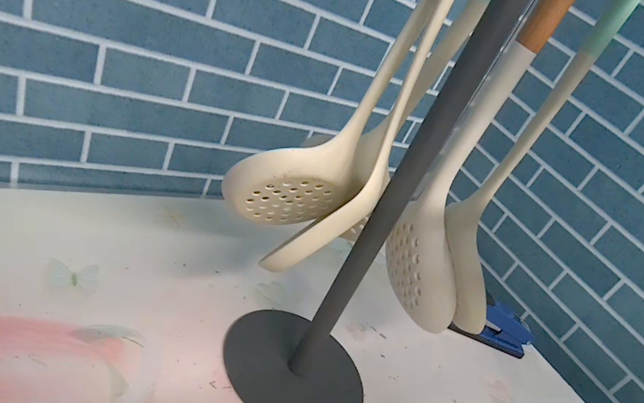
The depth at the spot at pixel (187, 120) is 55.5 cm.
The real-world distance between the spot at pixel (132, 14) and the spot at pixel (13, 125) is approximately 14.5 cm.
The z-distance from the camera to the spot at pixel (507, 335) is 63.3 cm.
Between the spot at pixel (356, 97) and the spot at pixel (217, 21), the one closer to the camera is the spot at pixel (217, 21).
For the spot at pixel (256, 51) versus the spot at pixel (13, 125), closer to the camera is the spot at pixel (13, 125).
